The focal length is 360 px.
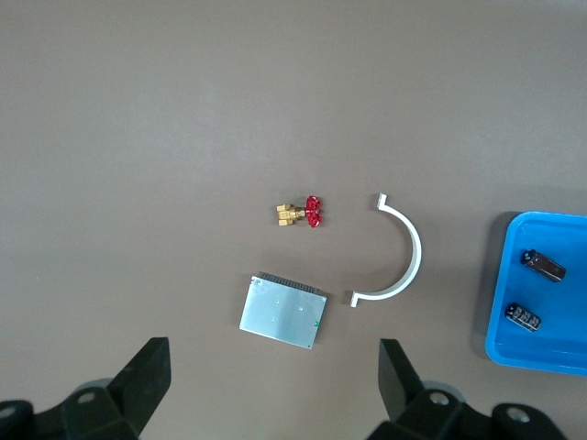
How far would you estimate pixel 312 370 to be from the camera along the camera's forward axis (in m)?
0.652

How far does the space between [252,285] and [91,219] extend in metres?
0.323

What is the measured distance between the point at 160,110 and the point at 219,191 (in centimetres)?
17.0

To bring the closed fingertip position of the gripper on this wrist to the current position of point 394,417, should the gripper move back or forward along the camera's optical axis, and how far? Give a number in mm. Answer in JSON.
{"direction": "back", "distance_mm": 44}

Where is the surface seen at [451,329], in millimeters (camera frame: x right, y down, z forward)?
(273, 186, 622)

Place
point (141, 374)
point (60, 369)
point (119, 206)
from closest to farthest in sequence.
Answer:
point (141, 374) → point (119, 206) → point (60, 369)

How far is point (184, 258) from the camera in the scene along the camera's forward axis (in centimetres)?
64.1

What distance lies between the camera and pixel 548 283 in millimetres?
594

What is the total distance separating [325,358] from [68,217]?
53.6cm

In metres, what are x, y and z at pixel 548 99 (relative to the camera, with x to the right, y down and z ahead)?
(0.400, -0.198, 0.561)

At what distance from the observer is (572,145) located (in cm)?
56.7

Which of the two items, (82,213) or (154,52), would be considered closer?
(154,52)

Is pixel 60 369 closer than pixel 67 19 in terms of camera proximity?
No

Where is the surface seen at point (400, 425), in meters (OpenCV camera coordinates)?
(0.026, 0.051, 0.088)

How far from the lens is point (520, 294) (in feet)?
1.967

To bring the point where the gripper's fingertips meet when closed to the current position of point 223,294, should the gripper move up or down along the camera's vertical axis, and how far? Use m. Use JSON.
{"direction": "down", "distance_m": 0.066}

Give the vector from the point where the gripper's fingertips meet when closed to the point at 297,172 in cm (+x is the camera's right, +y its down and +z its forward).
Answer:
(1.2, -14.9, 44.2)

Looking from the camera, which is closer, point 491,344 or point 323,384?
point 491,344

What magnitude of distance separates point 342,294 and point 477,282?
0.761 feet

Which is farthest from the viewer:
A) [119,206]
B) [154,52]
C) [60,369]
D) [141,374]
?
[60,369]

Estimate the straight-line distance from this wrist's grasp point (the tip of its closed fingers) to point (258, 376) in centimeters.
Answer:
54.8

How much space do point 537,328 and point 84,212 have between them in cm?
80.8

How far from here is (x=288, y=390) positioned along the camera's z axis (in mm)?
661

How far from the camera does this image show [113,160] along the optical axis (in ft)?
2.054

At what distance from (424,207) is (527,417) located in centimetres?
53.4

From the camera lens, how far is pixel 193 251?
25.13 inches

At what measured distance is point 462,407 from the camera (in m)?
0.102
